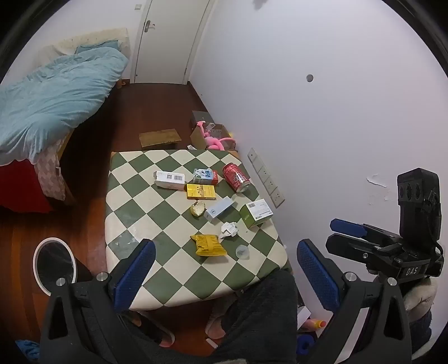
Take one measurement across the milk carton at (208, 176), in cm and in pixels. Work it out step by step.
Real size ~ 8.8 cm
Edge pixels: (193, 175), (218, 177)
Apparent size = sqrt((218 - 193)**2 + (177 - 175)**2) = 25 px
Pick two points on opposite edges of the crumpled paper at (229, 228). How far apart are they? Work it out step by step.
Real size ~ 5.2 cm
Edge pixels: (220, 233), (236, 226)
Apparent size = sqrt((236 - 220)**2 + (233 - 226)**2) = 17 px
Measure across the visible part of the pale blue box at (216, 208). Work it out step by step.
Real size ~ 10.5 cm
Edge pixels: (205, 217), (230, 198)
Apparent size = sqrt((230 - 205)**2 + (217 - 198)**2) = 31 px
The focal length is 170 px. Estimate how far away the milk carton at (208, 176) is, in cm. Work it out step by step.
Depth = focal length * real size / apparent size = 170 * 8.8 / 25 = 59.8 cm
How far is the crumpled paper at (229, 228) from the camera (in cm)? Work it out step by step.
Depth = focal length * real size / apparent size = 170 * 5.2 / 17 = 52.0 cm
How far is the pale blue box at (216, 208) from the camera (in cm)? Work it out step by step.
Depth = focal length * real size / apparent size = 170 * 10.5 / 31 = 57.6 cm
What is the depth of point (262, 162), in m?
1.05
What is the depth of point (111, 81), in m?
1.00
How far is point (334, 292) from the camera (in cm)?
6.1
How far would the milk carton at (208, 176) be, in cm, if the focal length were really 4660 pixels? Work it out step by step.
Depth = focal length * real size / apparent size = 4660 * 8.8 / 25 = 1640.3 cm
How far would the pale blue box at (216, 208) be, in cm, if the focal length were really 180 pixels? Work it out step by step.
Depth = focal length * real size / apparent size = 180 * 10.5 / 31 = 61.0 cm
